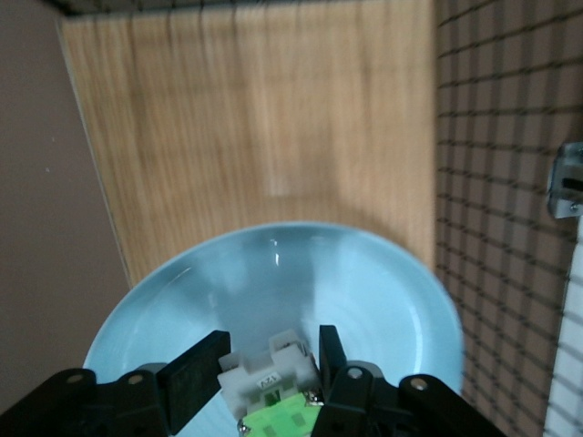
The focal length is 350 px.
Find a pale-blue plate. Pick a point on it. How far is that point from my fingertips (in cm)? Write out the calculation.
Where the fingertips would meet: pixel (272, 355), depth ≈ 16.4 cm
Pale-blue plate: pixel (261, 281), depth ≈ 16.0 cm
Forward = object depth − fingertip depth = 16.0 − 16.4 = -0.4 cm
Right of the fingertips ≈ -0.4 cm
Down from the fingertips ≈ -3.5 cm
Straight-line distance = √(forward² + right² + down²) = √((-0.4)² + (-0.4)² + (-3.5)²) = 3.5 cm
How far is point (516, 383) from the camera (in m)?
0.179
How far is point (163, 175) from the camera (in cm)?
14.7
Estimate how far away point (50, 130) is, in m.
0.276
